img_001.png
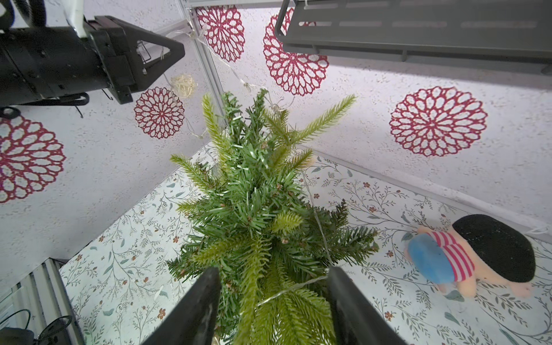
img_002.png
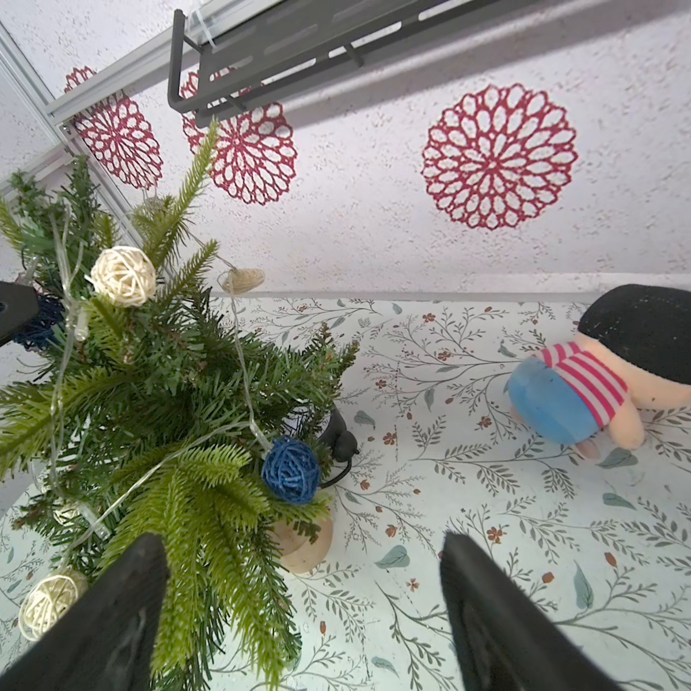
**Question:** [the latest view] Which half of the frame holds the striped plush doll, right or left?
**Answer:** right

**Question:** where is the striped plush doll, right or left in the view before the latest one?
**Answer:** right

